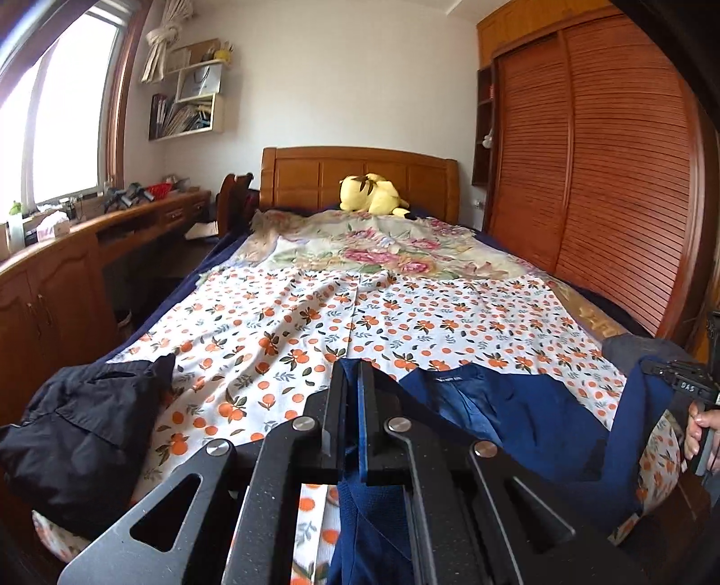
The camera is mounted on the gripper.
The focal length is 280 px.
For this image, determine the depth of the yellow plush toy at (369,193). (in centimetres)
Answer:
160.8cm
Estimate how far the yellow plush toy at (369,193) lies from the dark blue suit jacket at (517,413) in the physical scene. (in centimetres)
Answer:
151.9cm
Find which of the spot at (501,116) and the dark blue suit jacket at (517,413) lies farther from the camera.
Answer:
The spot at (501,116)
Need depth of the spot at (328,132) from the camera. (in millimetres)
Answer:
1665mm
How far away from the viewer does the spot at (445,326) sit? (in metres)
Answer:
0.632m
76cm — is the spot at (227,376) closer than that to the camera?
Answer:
Yep
